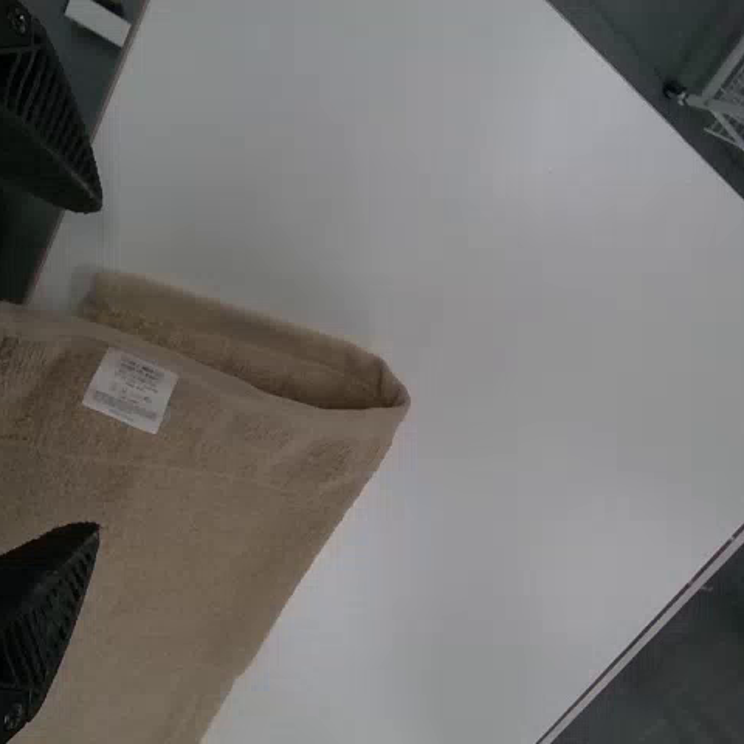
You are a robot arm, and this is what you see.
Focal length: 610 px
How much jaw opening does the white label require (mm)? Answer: approx. 31 mm
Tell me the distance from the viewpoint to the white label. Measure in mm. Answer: approx. 242 mm
